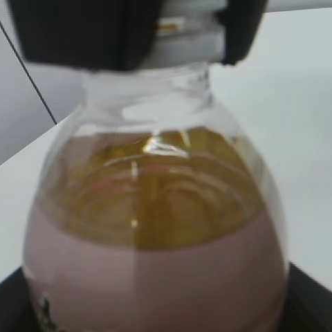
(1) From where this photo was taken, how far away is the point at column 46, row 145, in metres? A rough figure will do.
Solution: 0.48
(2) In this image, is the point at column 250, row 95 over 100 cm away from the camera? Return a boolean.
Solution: False
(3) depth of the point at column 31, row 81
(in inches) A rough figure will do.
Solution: 24
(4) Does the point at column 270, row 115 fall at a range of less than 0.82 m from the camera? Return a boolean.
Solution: True
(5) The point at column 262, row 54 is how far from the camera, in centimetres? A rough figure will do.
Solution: 50
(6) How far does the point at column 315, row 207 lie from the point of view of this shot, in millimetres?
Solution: 271
